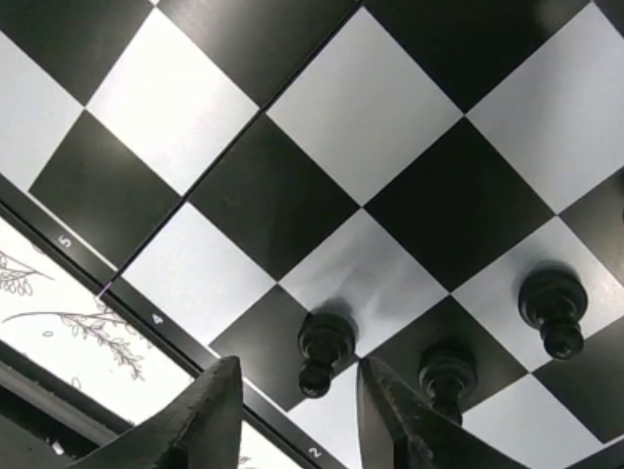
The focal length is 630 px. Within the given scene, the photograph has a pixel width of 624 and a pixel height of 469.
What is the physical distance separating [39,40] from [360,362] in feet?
0.357

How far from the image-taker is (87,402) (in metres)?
0.222

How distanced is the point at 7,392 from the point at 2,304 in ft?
0.145

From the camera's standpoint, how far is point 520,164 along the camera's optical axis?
14.1cm

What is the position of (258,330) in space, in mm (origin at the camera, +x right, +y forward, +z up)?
(-15, 173, -27)

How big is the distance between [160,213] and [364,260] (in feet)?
0.177

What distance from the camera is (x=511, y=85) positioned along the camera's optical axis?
13.5 centimetres

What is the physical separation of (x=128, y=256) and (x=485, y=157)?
9.6 centimetres

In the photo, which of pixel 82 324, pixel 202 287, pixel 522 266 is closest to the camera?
pixel 522 266

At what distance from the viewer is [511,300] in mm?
155

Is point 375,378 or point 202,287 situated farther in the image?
point 202,287

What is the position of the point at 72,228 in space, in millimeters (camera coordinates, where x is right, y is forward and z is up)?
(-66, 171, 2)

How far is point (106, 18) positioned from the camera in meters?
0.146

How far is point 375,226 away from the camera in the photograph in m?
0.154

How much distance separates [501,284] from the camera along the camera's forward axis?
0.504 ft

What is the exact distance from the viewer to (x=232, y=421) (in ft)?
0.434

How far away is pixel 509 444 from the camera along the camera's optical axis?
0.173 m

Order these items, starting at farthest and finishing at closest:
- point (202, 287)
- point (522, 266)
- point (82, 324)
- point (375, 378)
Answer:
point (82, 324), point (202, 287), point (522, 266), point (375, 378)

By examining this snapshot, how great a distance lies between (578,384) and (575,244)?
0.041 meters

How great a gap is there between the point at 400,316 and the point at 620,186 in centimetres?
5.9

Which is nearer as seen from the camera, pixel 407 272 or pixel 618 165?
pixel 618 165

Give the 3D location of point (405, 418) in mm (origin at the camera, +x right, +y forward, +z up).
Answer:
(16, 103, -31)

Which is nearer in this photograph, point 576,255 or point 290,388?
point 576,255
